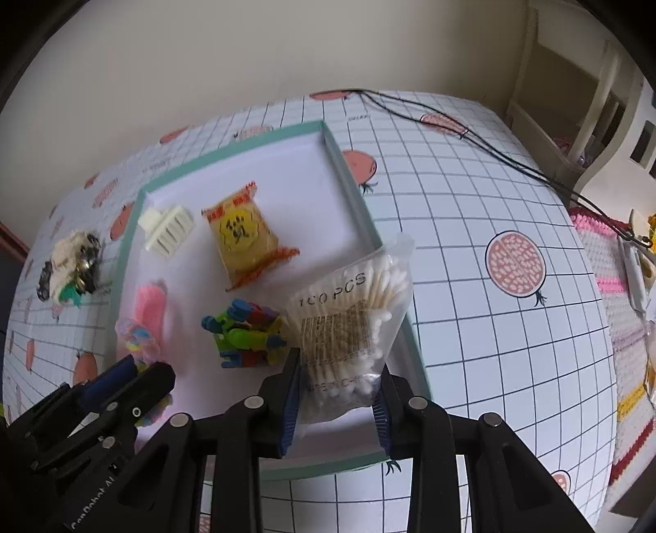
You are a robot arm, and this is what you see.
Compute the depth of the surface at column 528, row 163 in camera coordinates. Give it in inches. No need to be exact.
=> 9in
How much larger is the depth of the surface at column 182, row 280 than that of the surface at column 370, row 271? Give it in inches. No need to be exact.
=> 3in
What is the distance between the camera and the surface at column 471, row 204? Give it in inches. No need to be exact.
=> 8in
